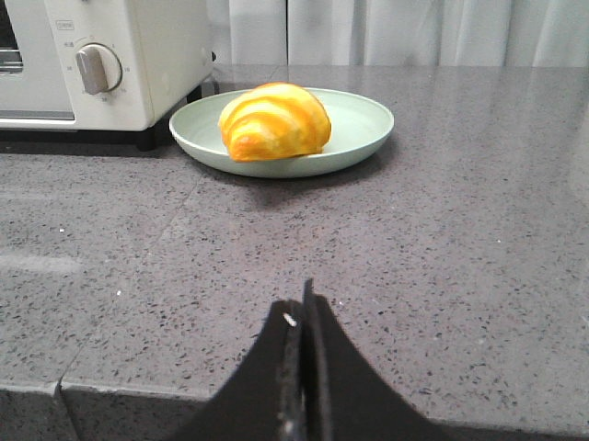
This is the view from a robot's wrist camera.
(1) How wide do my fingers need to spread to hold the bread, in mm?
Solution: 79mm.
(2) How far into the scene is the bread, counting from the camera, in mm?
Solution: 297mm.
